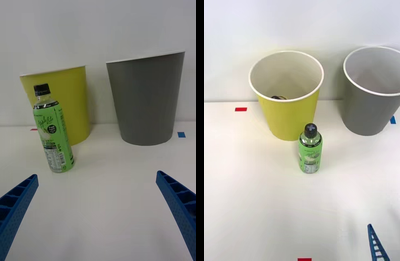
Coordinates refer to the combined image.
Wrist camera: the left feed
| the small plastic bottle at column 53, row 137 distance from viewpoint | 345 mm |
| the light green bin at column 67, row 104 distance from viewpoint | 452 mm |
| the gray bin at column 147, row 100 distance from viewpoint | 389 mm |
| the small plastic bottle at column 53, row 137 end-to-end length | 202 mm |
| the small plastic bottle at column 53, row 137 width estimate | 59 mm |
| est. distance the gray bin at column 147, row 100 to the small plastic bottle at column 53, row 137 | 238 mm |
